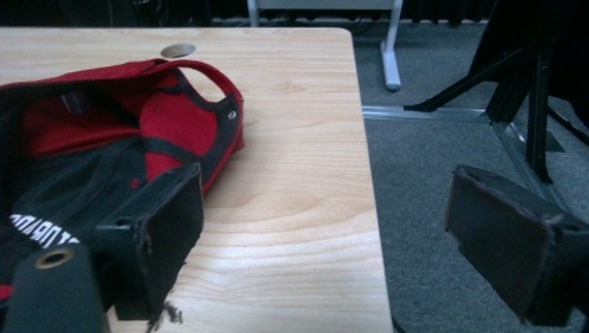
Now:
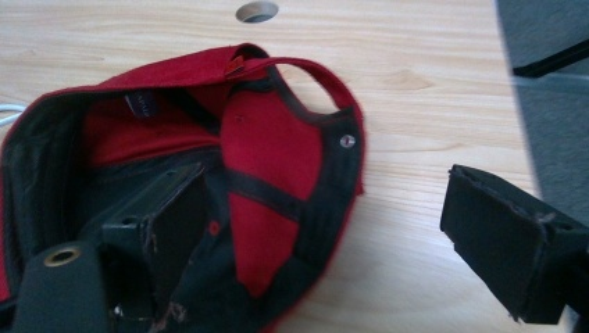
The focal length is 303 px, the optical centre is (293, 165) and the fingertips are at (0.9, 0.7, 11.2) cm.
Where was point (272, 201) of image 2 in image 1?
[180, 159]
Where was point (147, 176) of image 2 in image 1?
[80, 161]
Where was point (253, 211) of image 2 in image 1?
[165, 167]
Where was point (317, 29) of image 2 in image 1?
[225, 60]
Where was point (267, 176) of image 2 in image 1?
[175, 142]
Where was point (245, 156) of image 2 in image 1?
[158, 130]
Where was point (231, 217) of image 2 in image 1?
[146, 169]
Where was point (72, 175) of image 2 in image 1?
[10, 164]
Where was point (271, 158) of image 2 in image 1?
[180, 133]
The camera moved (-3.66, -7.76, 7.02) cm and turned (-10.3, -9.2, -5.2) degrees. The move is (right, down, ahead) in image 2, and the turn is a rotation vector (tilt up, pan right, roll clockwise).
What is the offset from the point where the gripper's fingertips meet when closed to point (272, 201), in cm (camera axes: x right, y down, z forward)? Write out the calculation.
Match in image 1: (180, 159)
Lens distortion: small
Corrected for the turn = (180, 159) rotated by (10.3, 9.2, 5.2) degrees = (234, 97)
Disparity in y = 97 - 201 = -104 px
Pixels from centre = 97 - 165 = -68 px
Depth = (focal length * move down - pixels from centre * move ahead) / disparity = (303 * (-7.76) - (-68) * 7.02) / (-104) = (-2351.28 - (-477.36)) / (-104) = -1873.92 / (-104) = 18.0 cm
Right of the camera = (x - centre x) * depth / focal length = (272 - 293) * 18.0 / 303 = -1.2 cm
Down from the camera = (y - centre y) * depth / focal length = (201 - 165) * 18.0 / 303 = 2.1 cm
Offset = (right, down, depth) - fingertips = (-1.2, 2.1, 18.0) - (0.9, 0.7, 11.2) = (-2.1, 1.4, 6.8) cm
Between the fingers? no
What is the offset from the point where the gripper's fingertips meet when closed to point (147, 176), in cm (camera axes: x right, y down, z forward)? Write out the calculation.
Match in image 1: (80, 161)
Lens distortion: small
Corrected for the turn = (80, 161) rotated by (10.3, 9.2, 5.2) degrees = (145, 93)
Disparity in y = 93 - 176 = -83 px
Pixels from centre = 93 - 165 = -72 px
Depth = (focal length * move down - pixels from centre * move ahead) / disparity = (303 * (-7.76) - (-72) * 7.02) / (-83) = (-2351.28 - (-505.44)) / (-83) = -1845.84 / (-83) = 22.2 cm
Right of the camera = (x - centre x) * depth / focal length = (147 - 293) * 22.2 / 303 = -10.7 cm
Down from the camera = (y - centre y) * depth / focal length = (176 - 165) * 22.2 / 303 = 0.8 cm
Offset = (right, down, depth) - fingertips = (-10.7, 0.8, 22.2) - (0.9, 0.7, 11.2) = (-11.6, 0.1, 11.0) cm
Between the fingers? no
